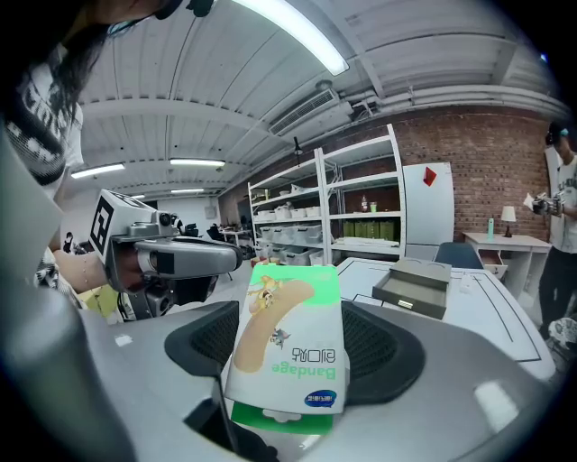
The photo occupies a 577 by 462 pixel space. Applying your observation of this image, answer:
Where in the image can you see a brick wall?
[504,170]

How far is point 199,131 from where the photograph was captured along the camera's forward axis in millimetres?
1953

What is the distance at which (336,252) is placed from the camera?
2.397 meters

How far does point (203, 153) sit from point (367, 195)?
379.5 cm

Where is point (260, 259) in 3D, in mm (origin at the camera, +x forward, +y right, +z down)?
(3047, -639, 564)

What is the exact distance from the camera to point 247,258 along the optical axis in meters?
3.616

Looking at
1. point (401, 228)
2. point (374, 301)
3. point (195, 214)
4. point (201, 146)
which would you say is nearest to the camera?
point (374, 301)

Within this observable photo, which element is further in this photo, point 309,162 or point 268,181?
point 268,181

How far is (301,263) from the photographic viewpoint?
226.6 cm

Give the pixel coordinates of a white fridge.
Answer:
[431, 211]

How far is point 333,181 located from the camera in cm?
219.9

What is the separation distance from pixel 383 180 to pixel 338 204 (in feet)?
2.951

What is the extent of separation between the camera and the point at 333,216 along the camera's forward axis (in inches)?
73.22

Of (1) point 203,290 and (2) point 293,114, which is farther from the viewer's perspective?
(2) point 293,114

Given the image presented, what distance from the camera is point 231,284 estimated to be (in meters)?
2.284

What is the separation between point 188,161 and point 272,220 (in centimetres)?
224.8

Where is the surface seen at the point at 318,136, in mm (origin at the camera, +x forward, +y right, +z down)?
(2197, 571, -1831)

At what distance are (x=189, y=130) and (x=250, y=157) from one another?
1926 millimetres

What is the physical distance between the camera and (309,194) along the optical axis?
229.3 centimetres
